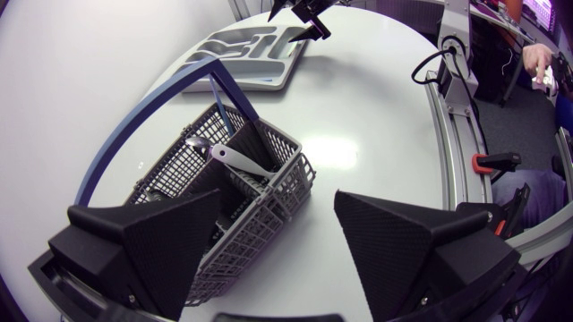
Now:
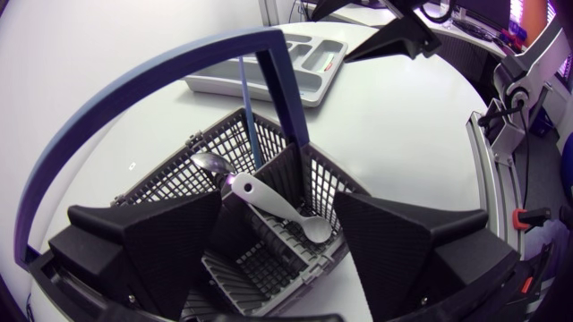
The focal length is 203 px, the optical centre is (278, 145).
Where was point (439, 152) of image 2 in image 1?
[393, 111]
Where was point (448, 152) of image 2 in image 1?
[402, 110]
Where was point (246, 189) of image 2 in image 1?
[221, 154]
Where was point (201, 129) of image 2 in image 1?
[190, 122]
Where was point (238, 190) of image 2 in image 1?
[216, 156]
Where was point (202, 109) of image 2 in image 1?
[190, 106]
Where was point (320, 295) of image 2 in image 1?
[293, 237]
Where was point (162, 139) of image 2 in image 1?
[162, 137]
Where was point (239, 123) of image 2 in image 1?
[216, 114]
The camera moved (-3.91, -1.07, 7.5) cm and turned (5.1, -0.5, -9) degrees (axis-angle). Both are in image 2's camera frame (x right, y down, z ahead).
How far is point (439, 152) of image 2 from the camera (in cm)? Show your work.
Same point in image 1: (393, 111)
Lens distortion: too large to triangulate
Depth ≈ 24.9 cm
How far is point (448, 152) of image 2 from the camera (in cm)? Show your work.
Same point in image 1: (402, 110)
Lens distortion: too large to triangulate
Depth ≈ 24.4 cm
